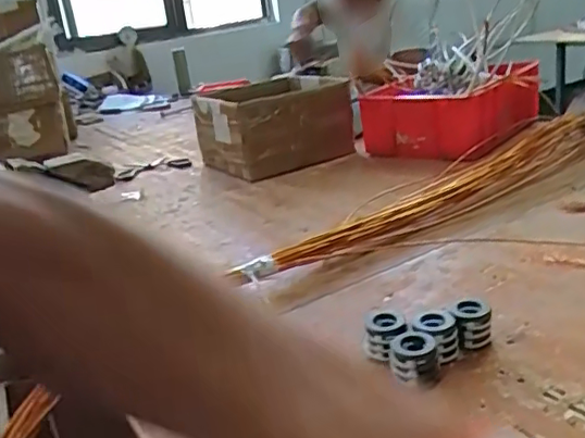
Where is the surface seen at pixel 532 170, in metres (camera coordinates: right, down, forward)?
(0.474, -0.097, 1.221)

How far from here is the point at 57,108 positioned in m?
2.12

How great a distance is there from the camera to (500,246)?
2.923ft

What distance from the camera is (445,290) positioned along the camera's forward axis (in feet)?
2.79

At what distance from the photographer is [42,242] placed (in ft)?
0.77

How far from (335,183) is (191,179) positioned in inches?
17.39

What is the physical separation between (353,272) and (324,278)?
4.6cm

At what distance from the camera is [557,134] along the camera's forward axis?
133.4 centimetres

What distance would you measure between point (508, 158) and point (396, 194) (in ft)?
0.80

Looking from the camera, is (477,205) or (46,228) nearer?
(46,228)

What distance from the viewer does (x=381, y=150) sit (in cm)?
161.1

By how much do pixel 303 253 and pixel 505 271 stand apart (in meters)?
0.29

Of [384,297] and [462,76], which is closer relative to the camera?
[384,297]

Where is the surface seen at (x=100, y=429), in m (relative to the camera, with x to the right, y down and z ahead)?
(-0.302, 0.332, 0.965)

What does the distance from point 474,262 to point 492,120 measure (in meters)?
0.75

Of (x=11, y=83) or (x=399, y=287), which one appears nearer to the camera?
(x=399, y=287)

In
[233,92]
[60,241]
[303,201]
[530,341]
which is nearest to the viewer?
[60,241]

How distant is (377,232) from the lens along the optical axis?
3.354ft

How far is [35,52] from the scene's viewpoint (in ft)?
6.98

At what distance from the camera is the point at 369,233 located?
3.337ft

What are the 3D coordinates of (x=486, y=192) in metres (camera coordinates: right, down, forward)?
(0.357, -0.048, 1.134)

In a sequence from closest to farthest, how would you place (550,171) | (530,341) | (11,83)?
(530,341), (550,171), (11,83)

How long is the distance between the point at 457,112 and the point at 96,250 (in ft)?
4.43
